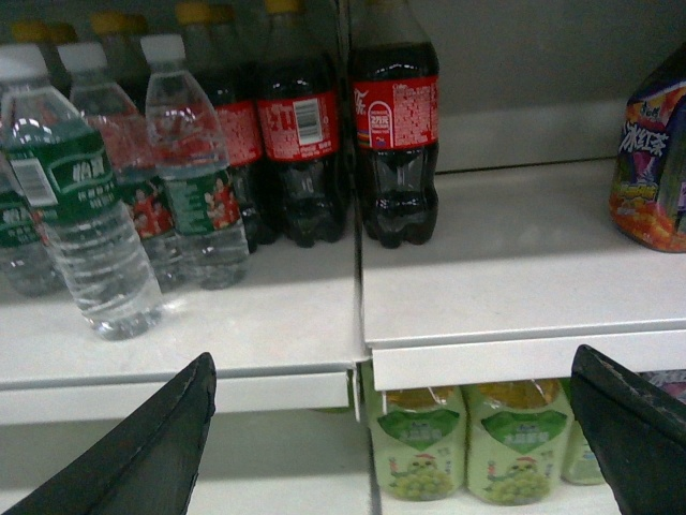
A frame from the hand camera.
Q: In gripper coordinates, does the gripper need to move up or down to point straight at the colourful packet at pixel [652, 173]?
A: down
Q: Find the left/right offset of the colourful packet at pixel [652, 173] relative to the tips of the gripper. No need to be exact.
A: right by 0.25 m
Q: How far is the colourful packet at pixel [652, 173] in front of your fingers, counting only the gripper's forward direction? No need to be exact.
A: about 0.29 m
